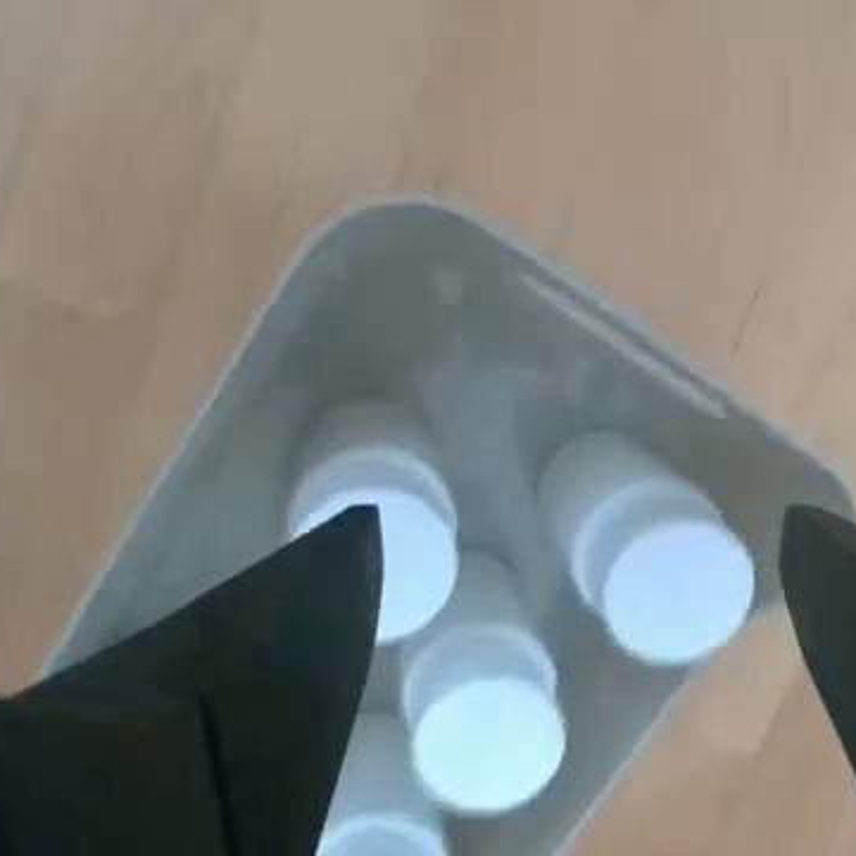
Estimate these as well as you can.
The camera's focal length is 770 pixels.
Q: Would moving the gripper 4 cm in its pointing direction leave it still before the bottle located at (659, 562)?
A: Yep.
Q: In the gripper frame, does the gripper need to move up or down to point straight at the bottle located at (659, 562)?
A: Down.
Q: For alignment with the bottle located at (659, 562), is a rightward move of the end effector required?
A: Yep.
